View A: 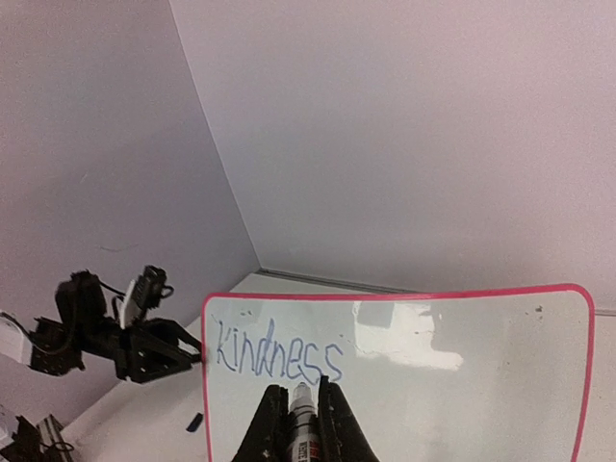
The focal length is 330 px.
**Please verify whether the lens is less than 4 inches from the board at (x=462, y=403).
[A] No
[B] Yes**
A

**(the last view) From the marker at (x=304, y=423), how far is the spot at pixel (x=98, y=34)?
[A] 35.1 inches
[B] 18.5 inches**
A

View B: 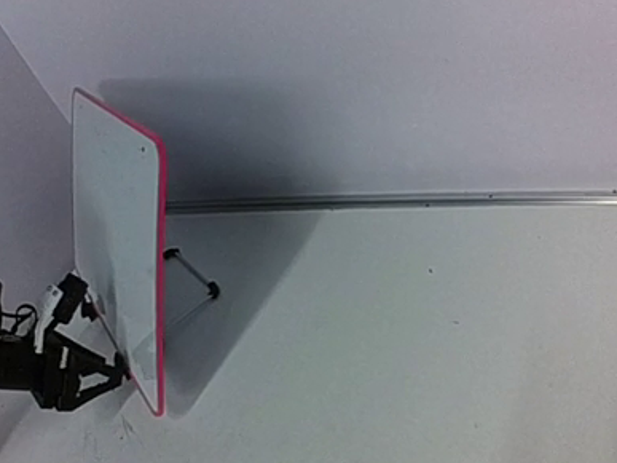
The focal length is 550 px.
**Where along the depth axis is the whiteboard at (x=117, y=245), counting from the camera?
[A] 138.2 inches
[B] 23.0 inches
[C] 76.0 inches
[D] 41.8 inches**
B

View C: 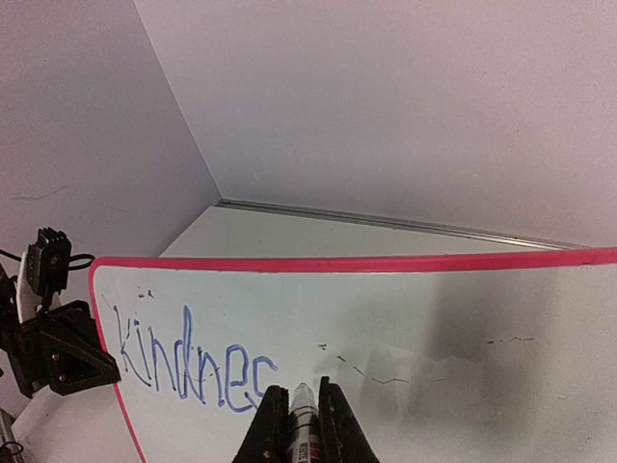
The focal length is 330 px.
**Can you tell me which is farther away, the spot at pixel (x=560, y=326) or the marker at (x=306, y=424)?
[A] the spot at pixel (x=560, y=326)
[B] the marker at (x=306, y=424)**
A

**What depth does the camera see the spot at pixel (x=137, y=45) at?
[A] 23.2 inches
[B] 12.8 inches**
A

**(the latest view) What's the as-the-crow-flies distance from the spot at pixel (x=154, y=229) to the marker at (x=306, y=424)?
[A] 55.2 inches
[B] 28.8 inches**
B

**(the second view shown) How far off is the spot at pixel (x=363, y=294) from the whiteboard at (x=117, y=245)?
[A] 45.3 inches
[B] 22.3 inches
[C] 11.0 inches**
C

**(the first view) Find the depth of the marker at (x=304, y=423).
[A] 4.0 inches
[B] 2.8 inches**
B

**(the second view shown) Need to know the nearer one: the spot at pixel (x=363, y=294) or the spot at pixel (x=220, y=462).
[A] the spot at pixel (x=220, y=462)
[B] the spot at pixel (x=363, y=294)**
A

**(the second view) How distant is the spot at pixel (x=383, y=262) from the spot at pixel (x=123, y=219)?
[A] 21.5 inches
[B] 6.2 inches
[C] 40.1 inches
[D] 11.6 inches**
D

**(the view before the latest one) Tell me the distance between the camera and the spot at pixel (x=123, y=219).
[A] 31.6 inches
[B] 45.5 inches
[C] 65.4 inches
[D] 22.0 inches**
D

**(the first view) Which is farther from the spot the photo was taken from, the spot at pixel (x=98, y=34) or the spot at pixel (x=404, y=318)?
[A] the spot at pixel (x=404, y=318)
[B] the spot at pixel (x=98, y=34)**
B

